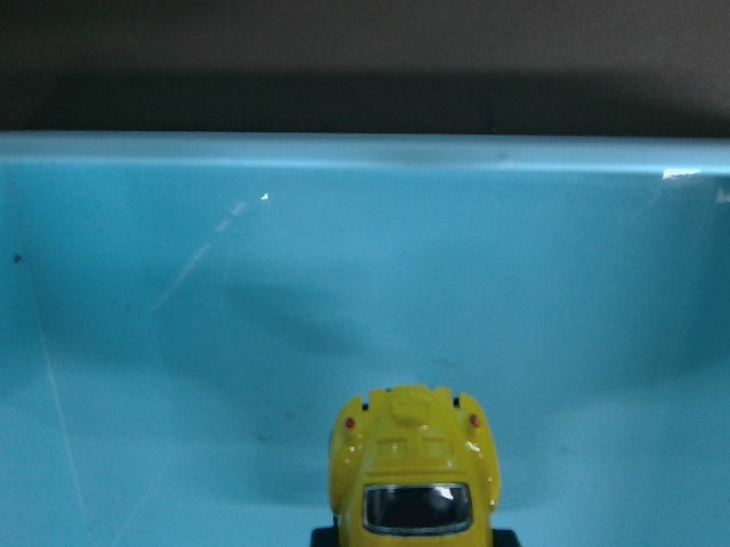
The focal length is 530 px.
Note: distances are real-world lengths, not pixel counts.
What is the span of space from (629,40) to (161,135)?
0.543 feet

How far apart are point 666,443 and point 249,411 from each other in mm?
177

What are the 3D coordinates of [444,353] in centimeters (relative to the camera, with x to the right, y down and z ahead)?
(3.2, 3.3, 21.4)

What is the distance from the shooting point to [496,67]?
179 millimetres

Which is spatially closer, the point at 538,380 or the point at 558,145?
the point at 558,145

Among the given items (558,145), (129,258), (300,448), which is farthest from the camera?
(300,448)

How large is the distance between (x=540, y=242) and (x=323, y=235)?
8.1 cm

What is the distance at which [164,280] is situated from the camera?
0.213 metres

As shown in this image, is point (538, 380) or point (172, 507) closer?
point (538, 380)

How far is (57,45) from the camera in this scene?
18.8 cm

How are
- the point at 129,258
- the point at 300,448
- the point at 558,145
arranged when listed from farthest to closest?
the point at 300,448, the point at 129,258, the point at 558,145

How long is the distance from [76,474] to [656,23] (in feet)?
0.991

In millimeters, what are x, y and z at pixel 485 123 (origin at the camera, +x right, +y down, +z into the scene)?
(42, -52, 186)

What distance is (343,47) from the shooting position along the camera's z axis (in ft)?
0.594

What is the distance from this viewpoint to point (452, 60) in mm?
180

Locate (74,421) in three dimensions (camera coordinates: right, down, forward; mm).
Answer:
(-133, 68, 239)

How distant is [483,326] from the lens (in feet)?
0.685

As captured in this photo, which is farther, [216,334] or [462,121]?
[216,334]

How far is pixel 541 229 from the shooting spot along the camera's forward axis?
0.194 meters

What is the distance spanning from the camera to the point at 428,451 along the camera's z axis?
13.0 centimetres

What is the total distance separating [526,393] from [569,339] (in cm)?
2.9

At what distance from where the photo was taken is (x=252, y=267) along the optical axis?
0.682 ft

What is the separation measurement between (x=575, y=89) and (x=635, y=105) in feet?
0.070
